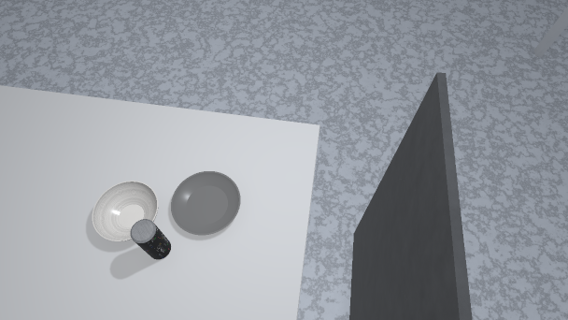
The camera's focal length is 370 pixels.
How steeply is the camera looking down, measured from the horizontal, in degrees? 60
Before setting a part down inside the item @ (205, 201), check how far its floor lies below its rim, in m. 0.02
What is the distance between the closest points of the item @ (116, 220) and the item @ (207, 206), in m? 0.03
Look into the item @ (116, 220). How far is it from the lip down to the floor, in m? 0.04
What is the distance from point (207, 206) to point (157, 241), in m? 0.17
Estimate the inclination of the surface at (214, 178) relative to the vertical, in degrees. 59
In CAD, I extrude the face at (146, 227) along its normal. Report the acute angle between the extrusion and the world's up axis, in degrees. 0
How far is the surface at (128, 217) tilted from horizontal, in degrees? 0
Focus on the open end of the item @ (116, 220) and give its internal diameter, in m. 0.15
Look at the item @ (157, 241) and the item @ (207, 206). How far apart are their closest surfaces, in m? 0.04
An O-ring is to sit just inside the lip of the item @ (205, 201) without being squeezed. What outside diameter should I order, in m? 0.17
